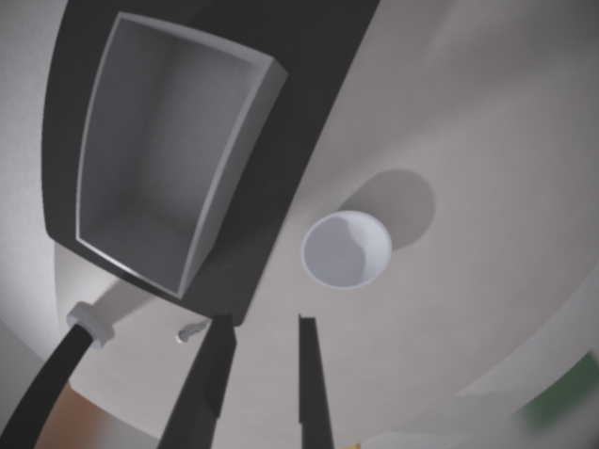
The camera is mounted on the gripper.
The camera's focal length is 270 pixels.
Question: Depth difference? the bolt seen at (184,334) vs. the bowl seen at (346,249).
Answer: 6.4 cm

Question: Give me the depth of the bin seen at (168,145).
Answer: 22.4 cm

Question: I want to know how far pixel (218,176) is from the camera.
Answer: 14.9 cm

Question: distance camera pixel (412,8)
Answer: 16.4 cm

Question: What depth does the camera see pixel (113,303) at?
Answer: 33.1 cm

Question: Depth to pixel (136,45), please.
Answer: 13.7 cm

